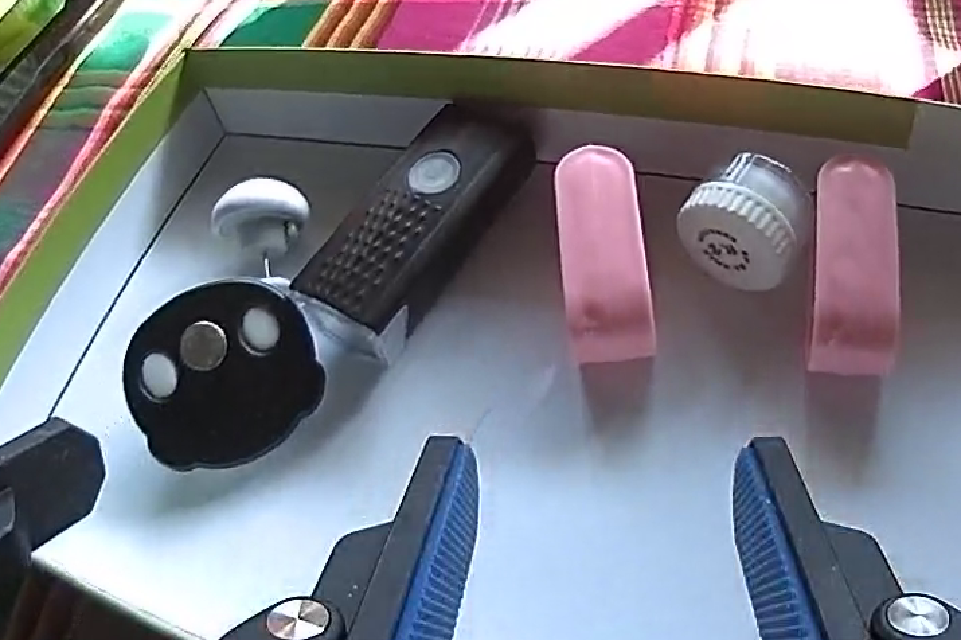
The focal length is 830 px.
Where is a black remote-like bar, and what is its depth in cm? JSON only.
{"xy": [410, 226], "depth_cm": 18.0}
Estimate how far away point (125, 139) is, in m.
0.199
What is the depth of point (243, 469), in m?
0.170
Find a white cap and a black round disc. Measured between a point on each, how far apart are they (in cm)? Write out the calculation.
White cap: at (742, 219), depth ≈ 16.8 cm
Black round disc: at (222, 374), depth ≈ 16.6 cm
Offset in the image plane ≈ 11.6 cm
Depth offset = 16.8 − 16.6 = 0.2 cm
Straight-line distance = √(offset in the image plane² + depth offset²) = √(11.6² + 0.2²) = 11.6 cm
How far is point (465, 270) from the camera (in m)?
0.197
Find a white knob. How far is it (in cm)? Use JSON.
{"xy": [258, 209], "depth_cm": 18.9}
